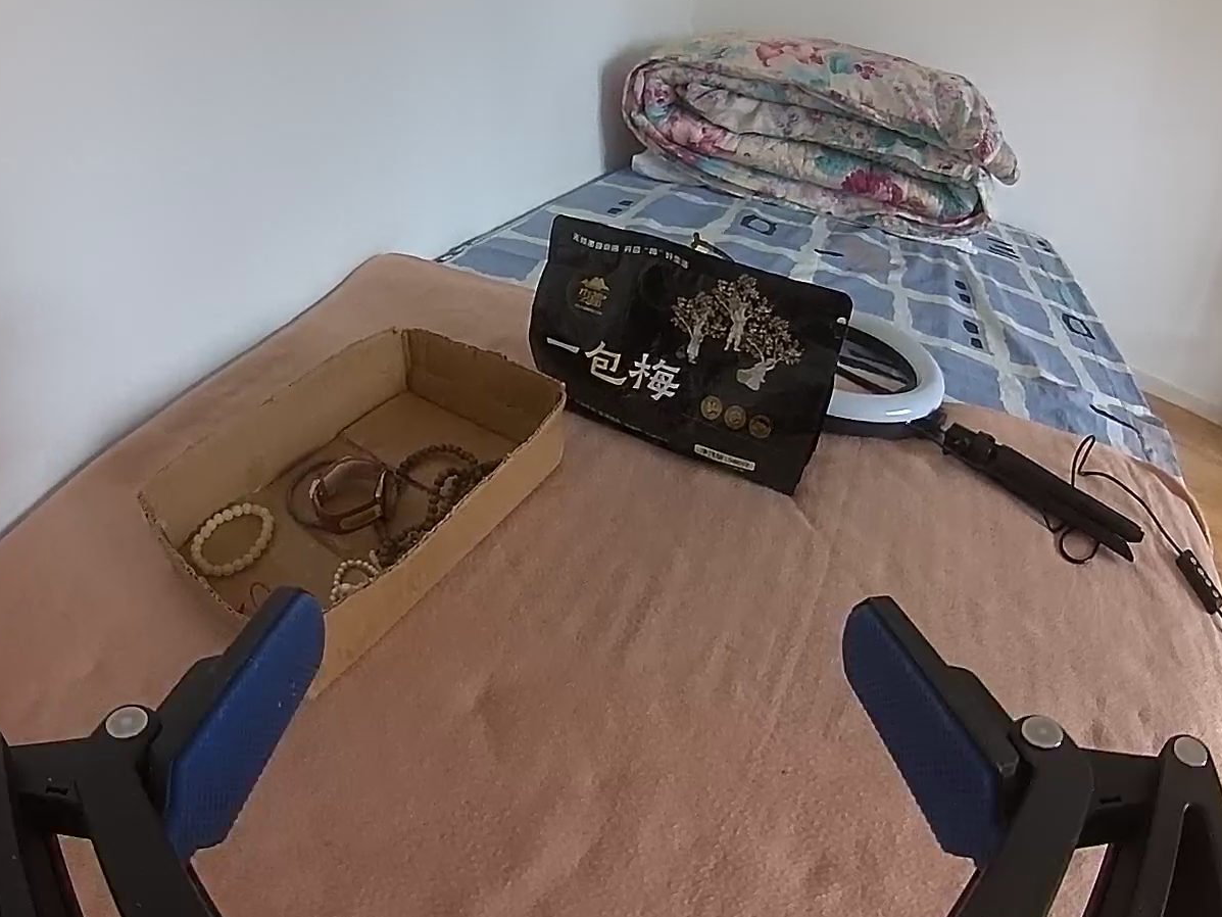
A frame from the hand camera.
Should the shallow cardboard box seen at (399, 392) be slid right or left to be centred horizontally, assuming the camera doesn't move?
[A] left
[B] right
[B]
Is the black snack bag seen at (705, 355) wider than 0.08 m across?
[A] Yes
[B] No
[A]
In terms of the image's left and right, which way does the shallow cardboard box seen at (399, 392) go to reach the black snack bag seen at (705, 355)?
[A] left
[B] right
[B]
